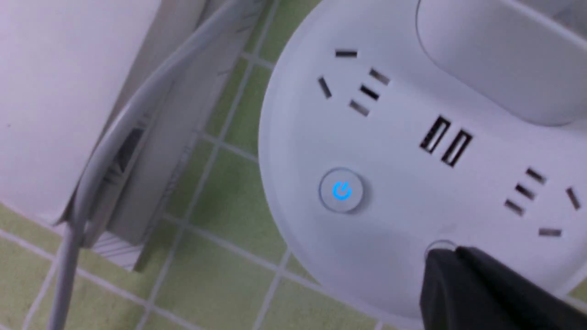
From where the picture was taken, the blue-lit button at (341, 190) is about one hundred forty-seven millimetres away.
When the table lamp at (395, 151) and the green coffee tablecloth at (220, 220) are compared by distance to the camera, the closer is the table lamp.
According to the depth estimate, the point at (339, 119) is one hundred forty-eight millimetres from the camera.
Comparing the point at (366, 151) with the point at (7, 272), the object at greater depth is the point at (7, 272).
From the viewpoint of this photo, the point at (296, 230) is one hundred fifty-two millimetres away.
